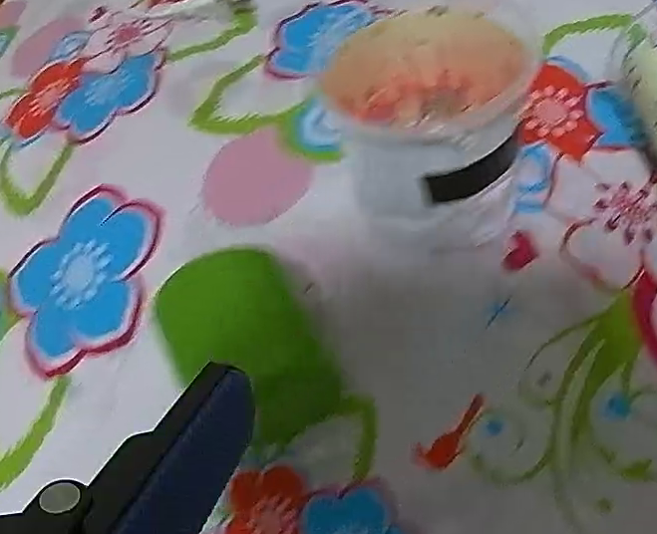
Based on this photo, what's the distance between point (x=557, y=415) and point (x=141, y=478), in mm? 147 mm or so.
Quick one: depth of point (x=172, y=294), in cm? The depth is 19.2 cm.
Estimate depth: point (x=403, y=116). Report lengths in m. Around 0.179 m.
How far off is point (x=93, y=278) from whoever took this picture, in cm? Roughly 26.6 cm.
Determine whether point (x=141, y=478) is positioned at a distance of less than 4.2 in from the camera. Yep
